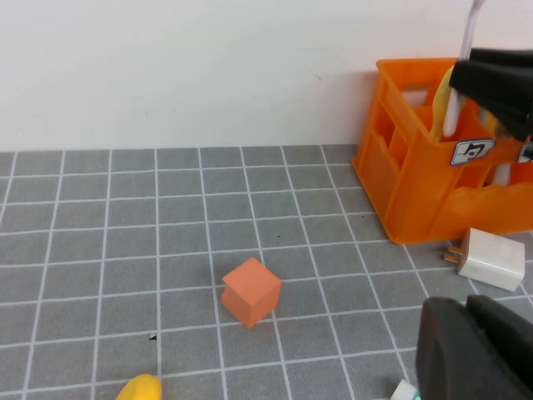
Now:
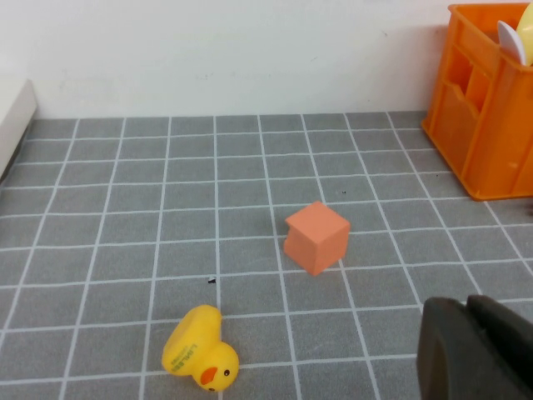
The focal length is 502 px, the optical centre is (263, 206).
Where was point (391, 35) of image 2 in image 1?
[325, 80]
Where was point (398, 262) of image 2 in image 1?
[324, 310]
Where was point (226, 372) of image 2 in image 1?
out of view
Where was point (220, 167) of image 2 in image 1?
[161, 209]
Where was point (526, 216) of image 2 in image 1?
[439, 259]
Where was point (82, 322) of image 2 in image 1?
[29, 387]
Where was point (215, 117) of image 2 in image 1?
[156, 150]
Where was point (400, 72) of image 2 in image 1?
[333, 111]
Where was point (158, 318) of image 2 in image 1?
[102, 380]
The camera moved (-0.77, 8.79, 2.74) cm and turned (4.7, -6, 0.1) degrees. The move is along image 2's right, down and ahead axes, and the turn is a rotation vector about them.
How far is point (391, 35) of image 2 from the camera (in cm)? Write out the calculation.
Same point in image 1: (325, 80)
Lens distortion: small
With the camera's turn undone = (325, 80) rotated by (-4.7, 6, -0.1) degrees = (378, 121)
Parallax in y = 121 − 35 = 86 px
Pixels from centre = 121 − 206 = -85 px
Depth = (focal length × move down − pixels from centre × move ahead) / parallax = (502 × 8.79 − (-85) × 2.74) / 86 = (4412.58 − (-232.9)) / 86 = 4645.48 / 86 = 54.0 cm
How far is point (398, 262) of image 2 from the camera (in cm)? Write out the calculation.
Same point in image 1: (324, 310)
Lens distortion: small
With the camera's turn undone = (324, 310) rotated by (-4.7, 6, -0.1) degrees = (380, 356)
Parallax in y = 356 − 262 = 94 px
Pixels from centre = 356 − 206 = 150 px
Depth = (focal length × move down − pixels from centre × move ahead) / parallax = (502 × 8.79 − 150 × 2.74) / 94 = (4412.58 − 411) / 94 = 4001.58 / 94 = 42.6 cm
